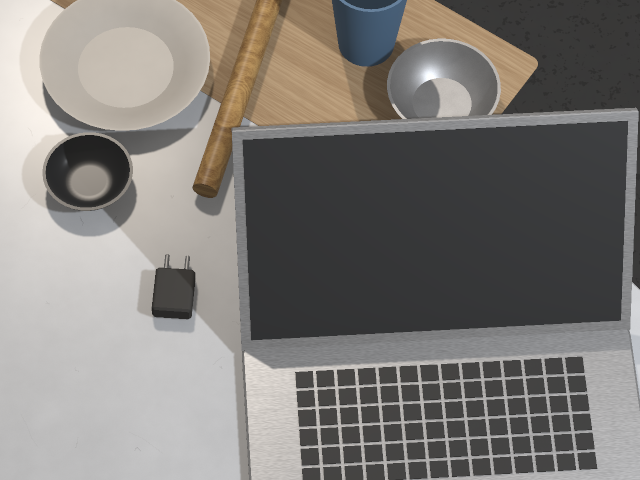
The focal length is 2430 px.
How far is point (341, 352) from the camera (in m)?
2.220
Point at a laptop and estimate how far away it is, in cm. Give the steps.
Position in the image: (439, 297)
Opposite edges: (239, 295), (631, 293)
Span in the image = √((631 − 239)² + (295 − 293)²) = 392 px
Actual span ≈ 35.8 cm
Depth = focal length × actual span ÷ span in the image = 2430 × 35.8 ÷ 392 = 221.9 cm
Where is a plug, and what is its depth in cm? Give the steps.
Position in the image: (173, 291)
Opposite edges: (154, 284), (194, 288)
Span in the image = √((194 − 154)² + (288 − 284)²) = 40 px
Actual span ≈ 3.8 cm
Depth = focal length × actual span ÷ span in the image = 2430 × 3.8 ÷ 40 = 230.8 cm
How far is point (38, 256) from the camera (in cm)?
227.6
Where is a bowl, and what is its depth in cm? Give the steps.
Position in the image: (87, 171)
Opposite edges: (58, 200), (117, 141)
Span in the image = √((117 − 58)² + (200 − 141)²) = 83 px
Actual span ≈ 8.1 cm
Depth = focal length × actual span ÷ span in the image = 2430 × 8.1 ÷ 83 = 237.1 cm
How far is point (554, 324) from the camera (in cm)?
222.9
